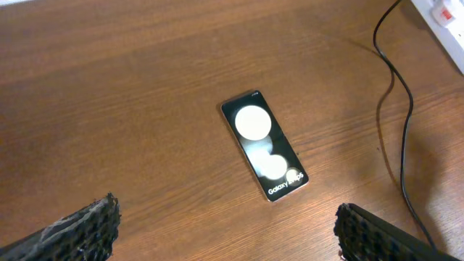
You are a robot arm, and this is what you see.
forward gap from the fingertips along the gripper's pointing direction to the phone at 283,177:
211 millimeters
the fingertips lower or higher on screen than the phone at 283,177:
lower
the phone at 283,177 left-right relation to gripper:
right
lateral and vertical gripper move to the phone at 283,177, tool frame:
74 millimeters to the right, 141 millimeters down
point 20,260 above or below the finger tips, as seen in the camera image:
below
